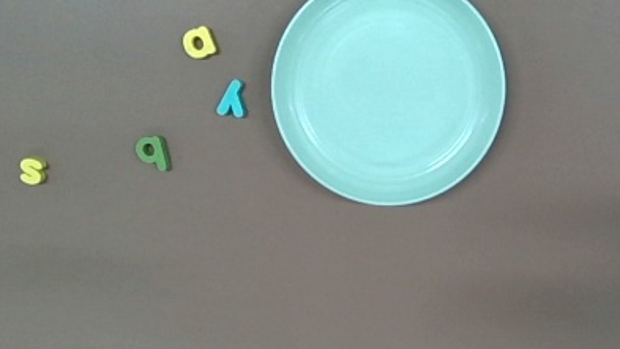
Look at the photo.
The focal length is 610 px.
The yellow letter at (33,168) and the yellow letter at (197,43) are 194 mm apart.
